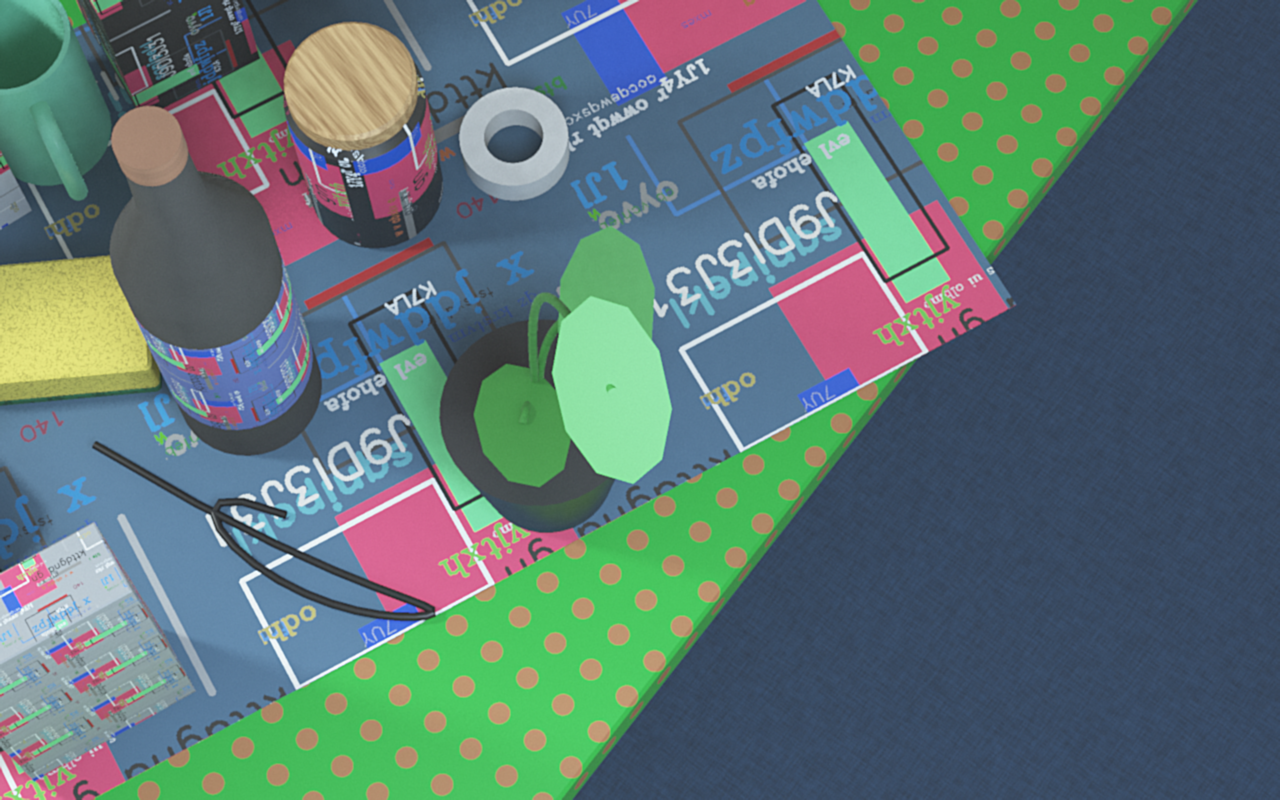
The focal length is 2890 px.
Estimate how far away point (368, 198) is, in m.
1.481
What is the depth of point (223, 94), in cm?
158.1
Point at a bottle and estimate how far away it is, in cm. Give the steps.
Pixel: (210, 293)
Endpoints: (133, 313), (276, 245)
Apparent span = sqrt((276 - 133)^2 + (313 - 245)^2) = 158 px
True span: about 7.3 cm
Depth = focal length * true span / apparent span = 2890 * 7.3 / 158 = 133.5 cm
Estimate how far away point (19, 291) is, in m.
1.505
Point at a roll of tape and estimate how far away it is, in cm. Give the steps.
Pixel: (501, 116)
Endpoints: (514, 88), (514, 200)
Apparent span = 200 - 88 = 112 px
True span: about 6.2 cm
Depth = focal length * true span / apparent span = 2890 * 6.2 / 112 = 160.0 cm
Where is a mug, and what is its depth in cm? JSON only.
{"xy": [50, 108], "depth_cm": 149.0}
